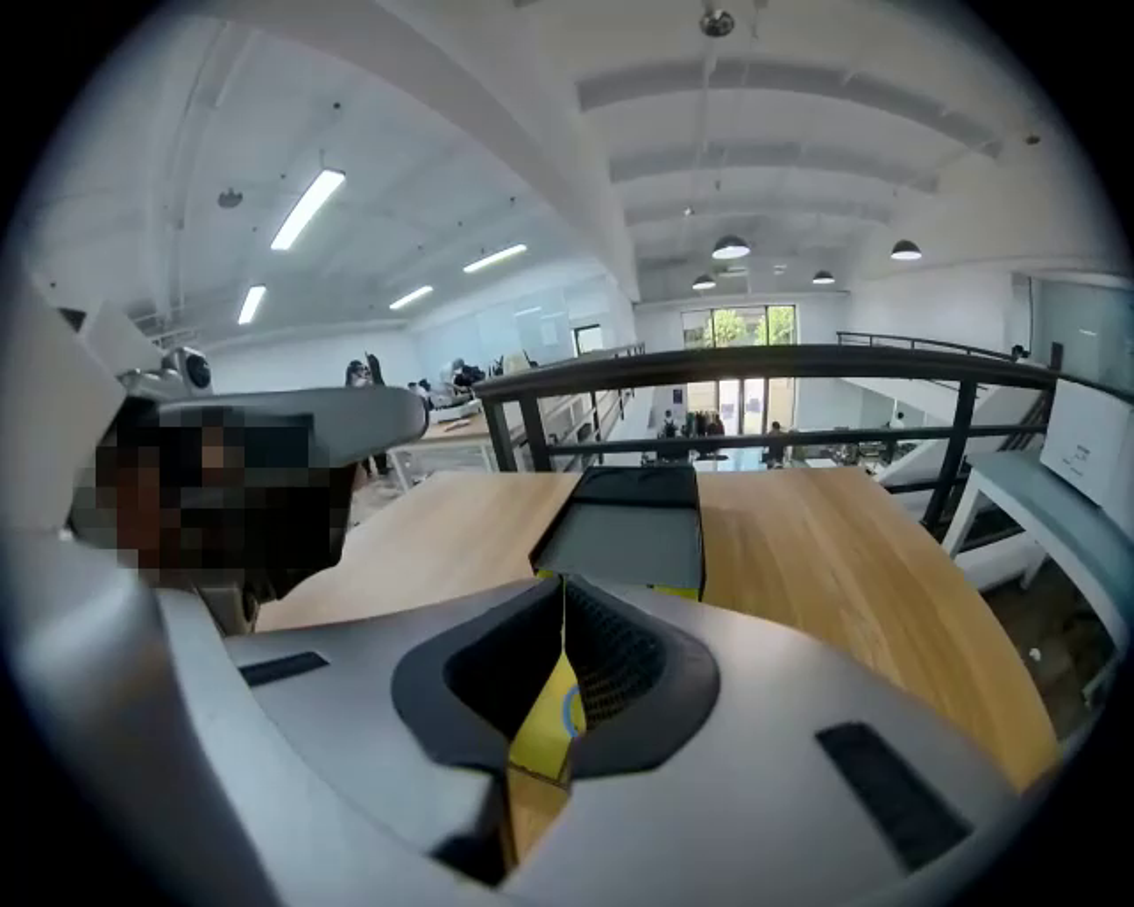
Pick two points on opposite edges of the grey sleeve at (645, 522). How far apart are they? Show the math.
Actual span ~ 19.9 cm
Edges: (560, 510), (701, 531)
Apparent span = sqrt((701 - 560)**2 + (531 - 510)**2) = 143 px
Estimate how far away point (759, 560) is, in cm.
31.4
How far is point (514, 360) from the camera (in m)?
3.01
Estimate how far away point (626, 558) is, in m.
0.30
